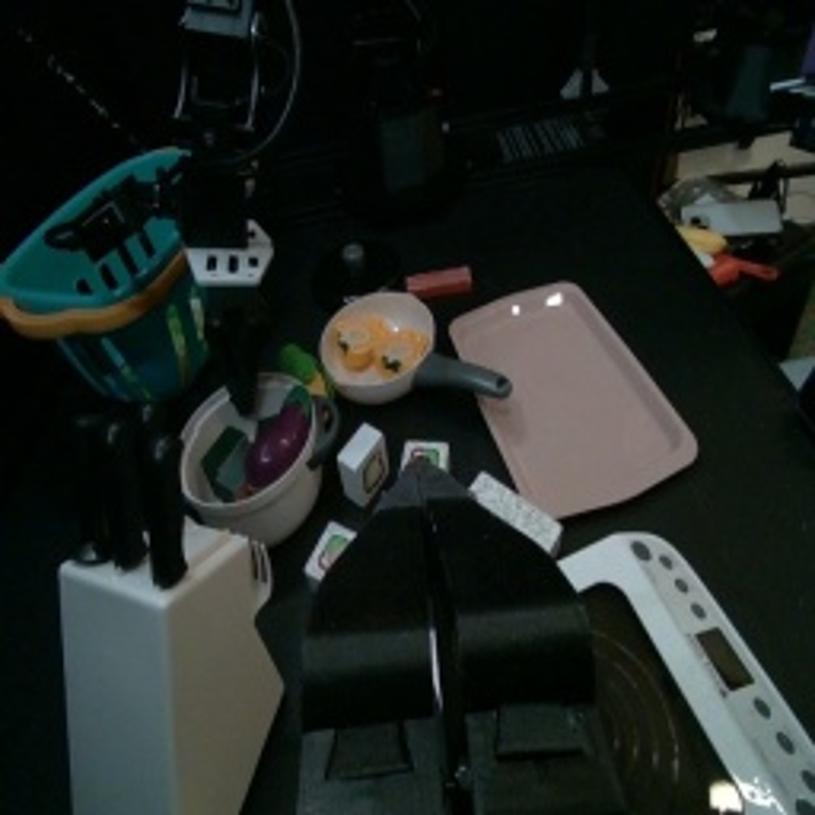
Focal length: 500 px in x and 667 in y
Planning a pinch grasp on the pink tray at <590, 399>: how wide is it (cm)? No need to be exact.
14 cm
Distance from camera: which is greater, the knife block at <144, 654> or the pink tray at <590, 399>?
the pink tray
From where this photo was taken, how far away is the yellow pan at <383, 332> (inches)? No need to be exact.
20 in
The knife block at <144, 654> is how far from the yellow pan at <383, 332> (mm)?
322 mm
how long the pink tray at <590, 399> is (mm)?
203 mm
